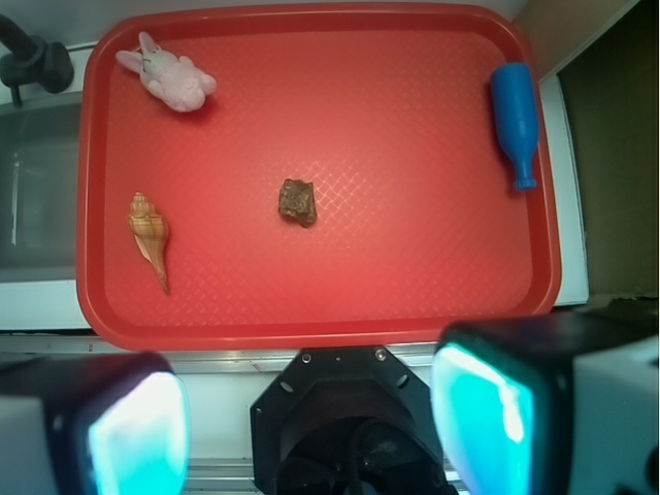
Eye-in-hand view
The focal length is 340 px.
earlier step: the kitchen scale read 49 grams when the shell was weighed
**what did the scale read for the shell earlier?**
it read 49 grams.

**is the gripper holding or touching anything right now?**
no, the gripper isn't holding anything.

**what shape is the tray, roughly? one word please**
rectangular

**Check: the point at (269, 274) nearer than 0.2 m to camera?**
No.

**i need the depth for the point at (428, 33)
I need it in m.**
Approximately 0.316 m.

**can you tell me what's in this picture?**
a red tray holds a pink and white plush bunny, a spiral seashell, a brown rock-like lump and a blue bottle-shaped object, with parts of a gripper along the bottom edge.

